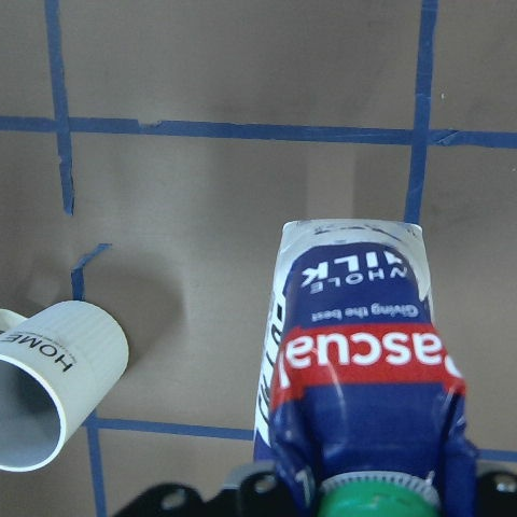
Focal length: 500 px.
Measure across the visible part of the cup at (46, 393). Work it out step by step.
True span ≈ 10.7 cm
Edge pixels: (46, 308), (46, 463)
Span in pixels = 463 − 308 = 155 px
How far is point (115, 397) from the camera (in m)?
0.406
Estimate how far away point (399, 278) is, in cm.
17.4
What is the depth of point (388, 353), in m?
0.143
